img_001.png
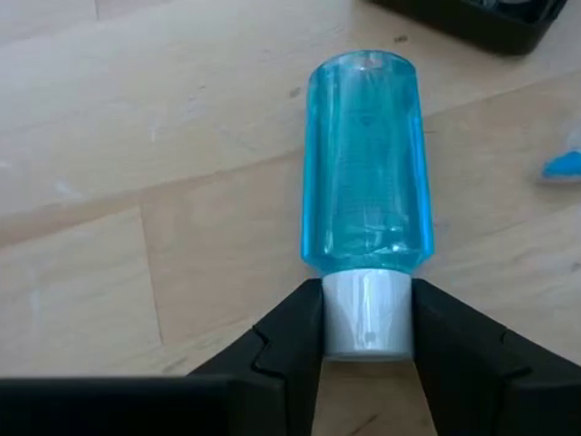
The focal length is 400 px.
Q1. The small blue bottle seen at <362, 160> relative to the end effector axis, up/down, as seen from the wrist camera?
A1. up by 1.4 inches

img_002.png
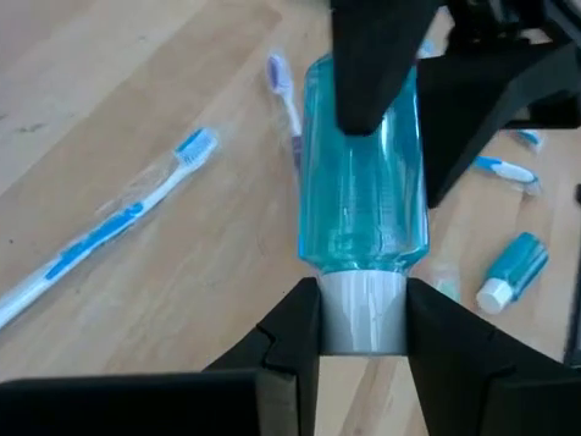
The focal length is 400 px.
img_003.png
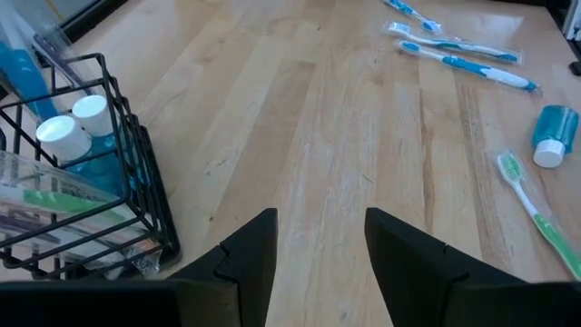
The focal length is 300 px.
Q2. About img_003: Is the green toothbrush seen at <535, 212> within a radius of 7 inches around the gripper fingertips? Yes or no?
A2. no

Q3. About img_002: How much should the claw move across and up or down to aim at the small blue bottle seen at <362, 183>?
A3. left by 0.0 inches and up by 1.2 inches

